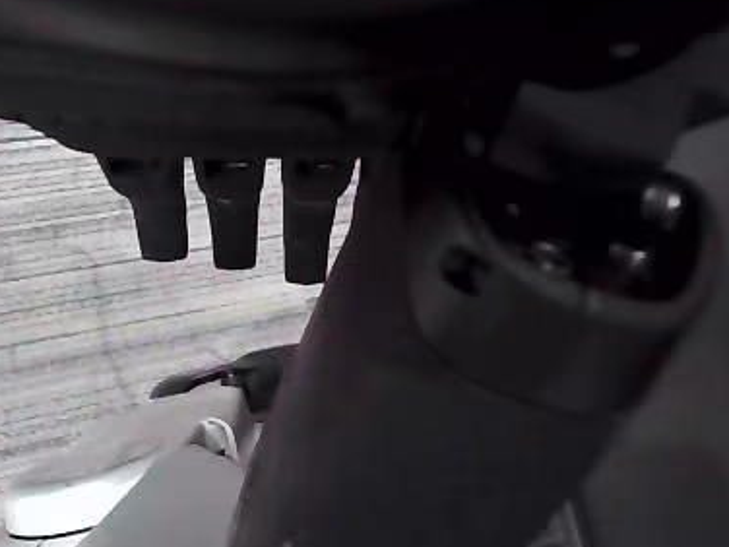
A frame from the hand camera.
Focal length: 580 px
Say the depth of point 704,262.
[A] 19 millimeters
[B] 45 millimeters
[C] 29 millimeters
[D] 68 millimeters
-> D
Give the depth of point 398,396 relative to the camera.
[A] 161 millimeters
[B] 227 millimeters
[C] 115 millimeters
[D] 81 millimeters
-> D
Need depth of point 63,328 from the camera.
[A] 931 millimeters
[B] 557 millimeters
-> B
